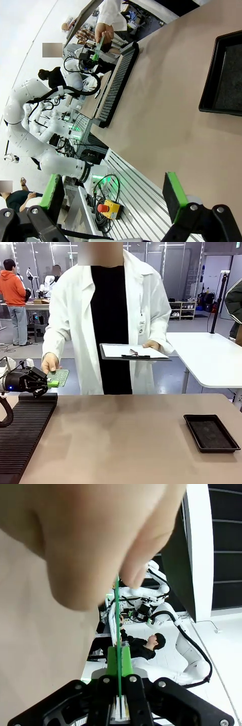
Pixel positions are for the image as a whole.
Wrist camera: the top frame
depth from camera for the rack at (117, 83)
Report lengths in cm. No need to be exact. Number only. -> 95
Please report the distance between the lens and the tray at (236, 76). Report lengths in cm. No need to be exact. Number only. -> 30
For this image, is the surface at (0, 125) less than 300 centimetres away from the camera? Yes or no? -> No
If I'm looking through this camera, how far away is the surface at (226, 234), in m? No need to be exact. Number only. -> 0.07
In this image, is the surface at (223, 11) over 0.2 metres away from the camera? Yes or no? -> Yes
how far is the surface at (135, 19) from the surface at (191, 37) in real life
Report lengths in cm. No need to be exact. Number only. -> 366
